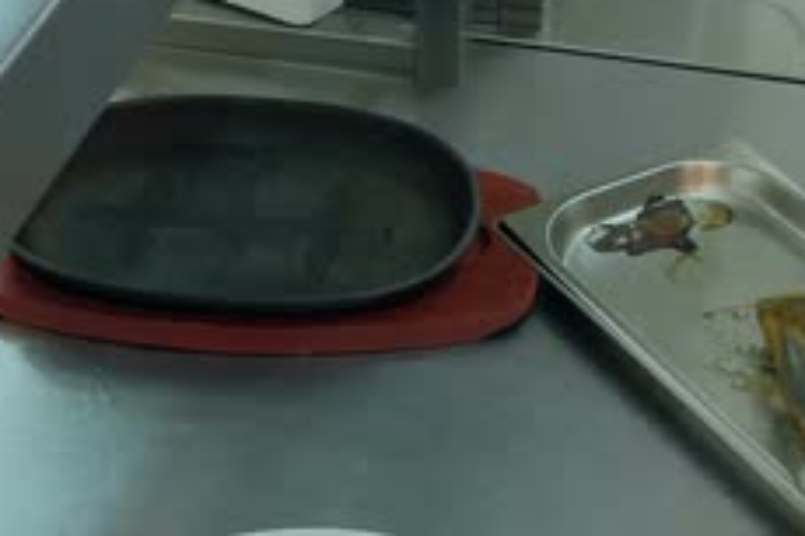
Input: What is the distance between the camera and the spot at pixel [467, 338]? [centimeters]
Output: about 142 centimeters
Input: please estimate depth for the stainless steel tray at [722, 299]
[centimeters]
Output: about 144 centimeters
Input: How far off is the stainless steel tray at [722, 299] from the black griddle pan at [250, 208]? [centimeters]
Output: about 27 centimeters
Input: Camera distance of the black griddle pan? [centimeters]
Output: about 148 centimeters
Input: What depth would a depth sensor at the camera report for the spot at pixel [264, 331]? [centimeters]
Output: about 141 centimeters
